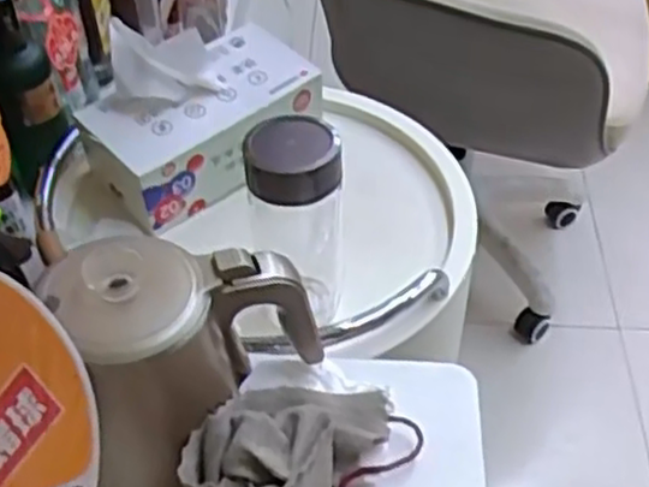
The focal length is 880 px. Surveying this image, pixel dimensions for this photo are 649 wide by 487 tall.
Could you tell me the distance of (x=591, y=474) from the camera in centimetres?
140.5

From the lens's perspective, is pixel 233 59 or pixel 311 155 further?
pixel 233 59

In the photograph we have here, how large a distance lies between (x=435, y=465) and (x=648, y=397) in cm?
98.2

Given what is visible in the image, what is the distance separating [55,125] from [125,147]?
0.213 meters

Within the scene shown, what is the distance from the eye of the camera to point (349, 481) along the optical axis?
0.597 meters

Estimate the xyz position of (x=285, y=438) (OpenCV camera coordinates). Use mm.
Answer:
(-26, 131, 585)

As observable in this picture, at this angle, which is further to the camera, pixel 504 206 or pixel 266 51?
pixel 504 206

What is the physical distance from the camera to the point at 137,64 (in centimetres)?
85.1

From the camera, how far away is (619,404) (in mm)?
1466

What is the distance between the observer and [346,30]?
3.938 feet

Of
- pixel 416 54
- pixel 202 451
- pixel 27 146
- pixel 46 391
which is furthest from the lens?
pixel 416 54

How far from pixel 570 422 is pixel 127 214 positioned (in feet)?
2.937

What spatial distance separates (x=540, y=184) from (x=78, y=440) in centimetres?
129.7

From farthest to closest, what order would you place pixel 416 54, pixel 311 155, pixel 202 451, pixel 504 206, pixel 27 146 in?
pixel 504 206 > pixel 416 54 > pixel 27 146 > pixel 311 155 > pixel 202 451

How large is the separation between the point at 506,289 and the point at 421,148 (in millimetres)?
603

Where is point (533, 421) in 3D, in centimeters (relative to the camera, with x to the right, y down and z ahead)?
(34.7, 29.6, 144.8)

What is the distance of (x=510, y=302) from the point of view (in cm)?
149.1

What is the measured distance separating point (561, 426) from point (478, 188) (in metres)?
0.461

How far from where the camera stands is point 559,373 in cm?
148.5

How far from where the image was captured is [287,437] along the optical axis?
588 millimetres

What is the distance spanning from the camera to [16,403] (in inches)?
20.42

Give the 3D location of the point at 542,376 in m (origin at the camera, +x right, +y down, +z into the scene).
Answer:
(0.372, 0.227, 1.484)
